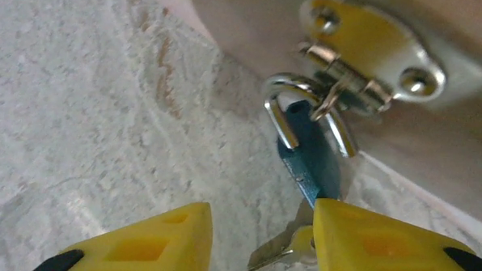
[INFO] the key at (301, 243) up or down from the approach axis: down
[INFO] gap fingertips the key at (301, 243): 2.5cm
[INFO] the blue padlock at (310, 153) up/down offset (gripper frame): 1.4cm up
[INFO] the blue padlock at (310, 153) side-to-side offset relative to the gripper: 1.5cm to the right
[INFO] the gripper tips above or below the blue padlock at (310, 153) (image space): below
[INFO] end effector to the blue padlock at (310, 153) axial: 1.2cm
